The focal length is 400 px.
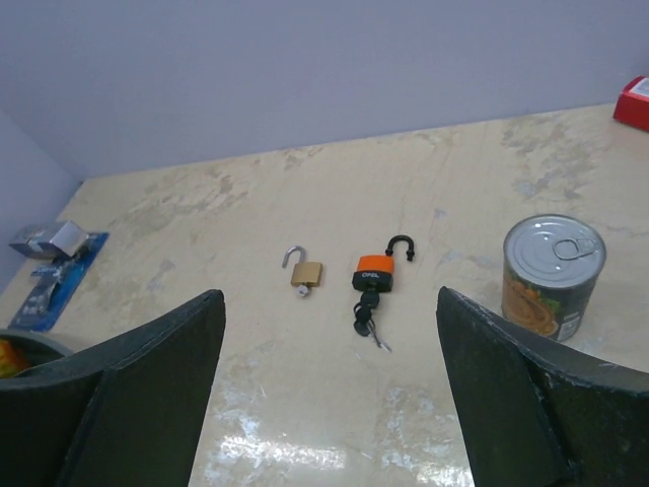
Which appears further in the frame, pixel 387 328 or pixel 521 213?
pixel 521 213

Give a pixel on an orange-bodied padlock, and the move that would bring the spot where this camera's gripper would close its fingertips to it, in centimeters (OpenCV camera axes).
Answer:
[374,270], offset (5.1, 0.6, 31.9)

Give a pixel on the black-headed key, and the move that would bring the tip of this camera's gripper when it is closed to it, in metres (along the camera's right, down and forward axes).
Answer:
(365, 318), offset (0.038, 0.058, 0.293)

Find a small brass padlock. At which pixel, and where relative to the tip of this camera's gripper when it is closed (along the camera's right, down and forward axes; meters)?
(306, 272), offset (-0.032, 0.011, 0.366)

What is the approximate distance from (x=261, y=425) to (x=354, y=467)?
110 mm

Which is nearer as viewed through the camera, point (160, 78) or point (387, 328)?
point (387, 328)

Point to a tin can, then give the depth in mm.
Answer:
(553, 272), 313 mm

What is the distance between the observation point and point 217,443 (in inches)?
16.72

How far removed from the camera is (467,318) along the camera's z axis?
114 mm

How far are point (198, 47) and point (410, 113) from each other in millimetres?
332

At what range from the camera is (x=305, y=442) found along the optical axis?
0.398 metres

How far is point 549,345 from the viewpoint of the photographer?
3.60 inches

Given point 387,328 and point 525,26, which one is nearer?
point 387,328

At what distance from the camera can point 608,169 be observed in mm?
482

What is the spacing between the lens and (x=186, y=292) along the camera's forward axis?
57.5cm

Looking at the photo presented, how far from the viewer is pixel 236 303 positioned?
53.2 cm

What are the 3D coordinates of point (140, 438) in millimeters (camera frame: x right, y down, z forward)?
(-41, 41, 85)

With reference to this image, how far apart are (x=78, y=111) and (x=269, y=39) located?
41.8cm

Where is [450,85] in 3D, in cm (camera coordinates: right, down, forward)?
(16.9, -23.4, 56.6)

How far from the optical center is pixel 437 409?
1.245 feet

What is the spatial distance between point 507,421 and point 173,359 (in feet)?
0.266
